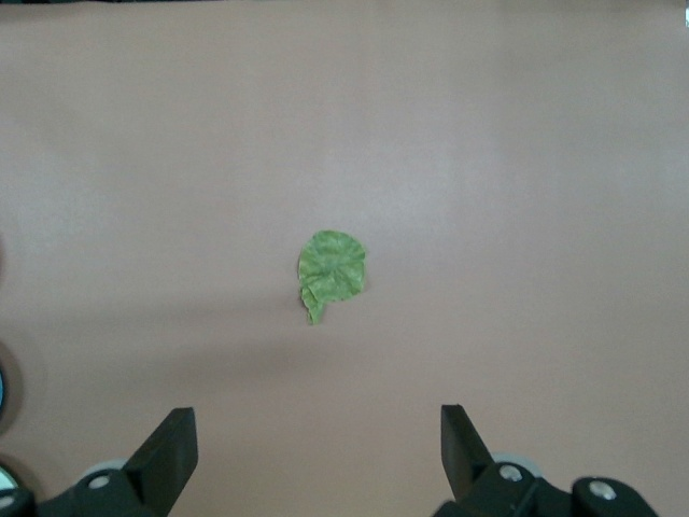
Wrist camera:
[request] How far back from the lens is the spot at pixel column 32, row 322?
A) 98.9 inches
B) 49.7 inches
C) 25.0 inches
D) 196.7 inches
[reply] C
[request] Which is nearest the camera out of the spot at pixel column 141, row 452 and the spot at pixel column 445, row 159?
A) the spot at pixel column 141, row 452
B) the spot at pixel column 445, row 159
[reply] A
[request] What's the camera's distance to the spot at pixel column 408, row 70?
A) 11.2 inches
B) 25.3 inches
C) 16.8 inches
[reply] B
[request] What's the range from the camera to the spot at pixel column 137, row 41?
A) 41.2 inches
B) 24.6 inches
[reply] B
[request] Looking at this photo, what's the depth of the spot at pixel column 334, row 119?
A) 89.7 inches
B) 58.8 inches
C) 25.3 inches
D) 38.5 inches
[reply] C
[request] How far is the spot at pixel column 538, row 205 from me, looking through this camera?
A) 52.7 inches
B) 26.0 inches
[reply] B
